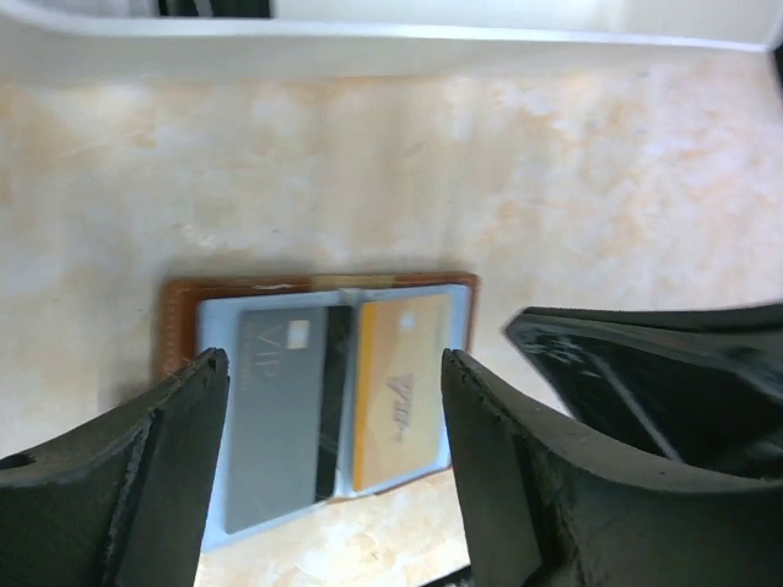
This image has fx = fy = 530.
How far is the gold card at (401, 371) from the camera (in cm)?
25.0
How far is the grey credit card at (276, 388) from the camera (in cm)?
21.1
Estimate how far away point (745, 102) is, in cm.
42.2
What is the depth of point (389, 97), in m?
0.22
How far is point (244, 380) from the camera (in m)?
0.19
